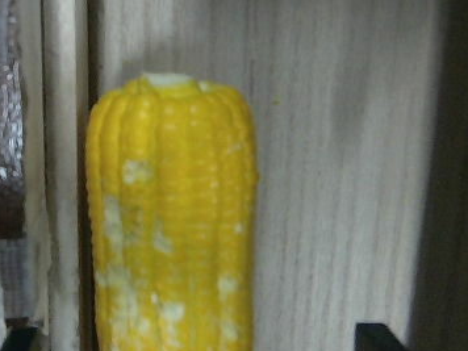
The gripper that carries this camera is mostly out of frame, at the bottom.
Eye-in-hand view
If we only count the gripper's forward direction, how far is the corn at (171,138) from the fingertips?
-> 1.4 cm
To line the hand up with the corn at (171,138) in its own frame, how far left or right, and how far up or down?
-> Left: 0.6 cm, then up: 5.3 cm
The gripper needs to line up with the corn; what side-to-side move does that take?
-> Left: 0.6 cm
